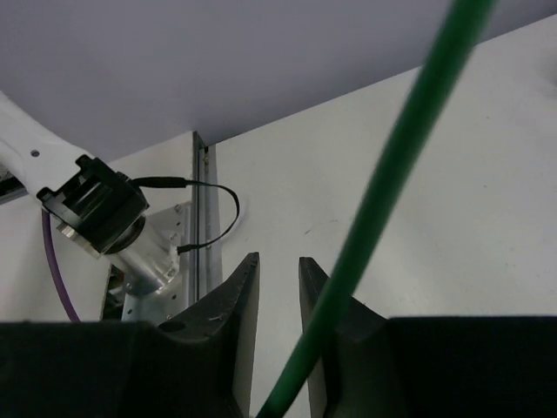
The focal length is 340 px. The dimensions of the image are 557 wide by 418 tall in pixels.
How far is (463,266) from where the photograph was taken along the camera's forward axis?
1.085 ft

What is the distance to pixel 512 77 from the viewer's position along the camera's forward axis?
1.590ft

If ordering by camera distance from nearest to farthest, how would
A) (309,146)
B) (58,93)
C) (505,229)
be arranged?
1. (505,229)
2. (309,146)
3. (58,93)

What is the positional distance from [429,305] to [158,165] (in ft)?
1.590

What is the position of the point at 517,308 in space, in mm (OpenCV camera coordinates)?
(203, 84, 292)

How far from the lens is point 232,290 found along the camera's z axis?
104 millimetres

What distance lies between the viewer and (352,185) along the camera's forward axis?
444 mm

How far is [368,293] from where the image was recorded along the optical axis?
343mm

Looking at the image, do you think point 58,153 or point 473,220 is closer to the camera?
point 58,153

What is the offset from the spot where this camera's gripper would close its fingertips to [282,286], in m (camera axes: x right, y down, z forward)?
(0.002, 0.060, 0.230)

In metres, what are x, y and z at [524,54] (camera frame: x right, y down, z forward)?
(0.362, -0.235, 0.507)

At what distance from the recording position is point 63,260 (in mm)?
518

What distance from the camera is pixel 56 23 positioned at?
488mm

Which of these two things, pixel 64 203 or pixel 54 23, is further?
pixel 54 23

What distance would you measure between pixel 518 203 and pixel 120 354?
41.7 cm

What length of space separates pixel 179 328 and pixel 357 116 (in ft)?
1.682

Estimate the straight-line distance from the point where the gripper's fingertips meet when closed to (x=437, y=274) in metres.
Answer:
0.243

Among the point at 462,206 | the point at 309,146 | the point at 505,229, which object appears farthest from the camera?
the point at 309,146

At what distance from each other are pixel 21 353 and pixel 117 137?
67.6 cm

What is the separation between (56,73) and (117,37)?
12.0 centimetres

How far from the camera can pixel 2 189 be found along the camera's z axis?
0.802 m

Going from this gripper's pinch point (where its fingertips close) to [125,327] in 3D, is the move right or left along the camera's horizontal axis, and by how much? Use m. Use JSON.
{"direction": "left", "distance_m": 0.016}

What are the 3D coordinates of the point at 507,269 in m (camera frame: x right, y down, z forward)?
(0.210, 0.054, 0.316)

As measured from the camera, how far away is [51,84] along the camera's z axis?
0.545m

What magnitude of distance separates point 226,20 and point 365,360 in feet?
1.881

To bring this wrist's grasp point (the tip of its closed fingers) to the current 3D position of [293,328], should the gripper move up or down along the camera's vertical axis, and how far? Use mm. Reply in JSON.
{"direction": "down", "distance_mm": 94}
